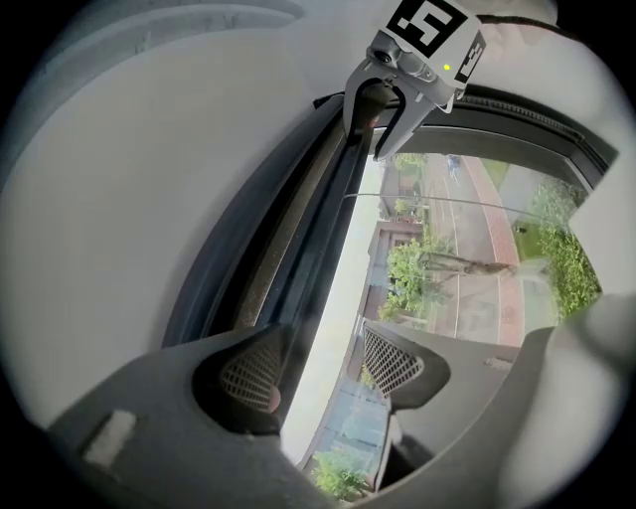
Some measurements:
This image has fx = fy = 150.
**depth check: the screen bar at (320,233) vs the spot at pixel (349,155), which is farther
Options: the screen bar at (320,233) | the spot at pixel (349,155)**
the spot at pixel (349,155)

**what is distance of the spot at pixel (298,268) to the camera
Options: 2.2 inches | 15.5 inches | 8.1 inches | 4.2 inches**
4.2 inches

**Is the spot at pixel (294,118) located more distant from the camera compared to the spot at pixel (344,181)?
Options: Yes | No**
Yes

